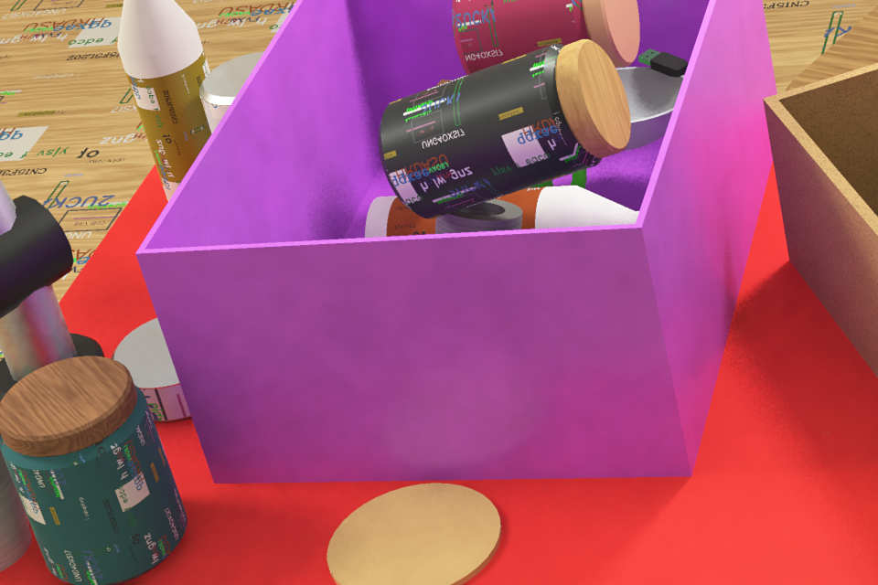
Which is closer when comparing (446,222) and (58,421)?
(58,421)

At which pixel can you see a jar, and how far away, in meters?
(504,128), 1.343 meters

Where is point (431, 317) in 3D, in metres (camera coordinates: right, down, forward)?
(-0.004, 0.014, 1.293)

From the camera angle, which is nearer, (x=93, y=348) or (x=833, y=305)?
(x=833, y=305)

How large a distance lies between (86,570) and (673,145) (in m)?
0.42

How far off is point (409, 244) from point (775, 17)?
7.609 feet

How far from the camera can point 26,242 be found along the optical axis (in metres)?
1.44

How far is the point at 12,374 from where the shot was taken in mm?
1492

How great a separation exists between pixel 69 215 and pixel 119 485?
86.29 inches

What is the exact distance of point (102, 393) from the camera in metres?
1.31

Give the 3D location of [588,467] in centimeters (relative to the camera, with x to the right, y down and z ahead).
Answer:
(8.7, 10.2, 132.7)

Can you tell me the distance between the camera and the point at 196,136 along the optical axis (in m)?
1.68

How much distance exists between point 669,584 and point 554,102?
0.950ft

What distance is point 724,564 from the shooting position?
48.85 inches

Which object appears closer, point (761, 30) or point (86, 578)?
point (86, 578)

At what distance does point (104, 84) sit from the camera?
12.534ft

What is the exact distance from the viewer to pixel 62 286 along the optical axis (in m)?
3.28

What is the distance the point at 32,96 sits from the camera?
3844 millimetres
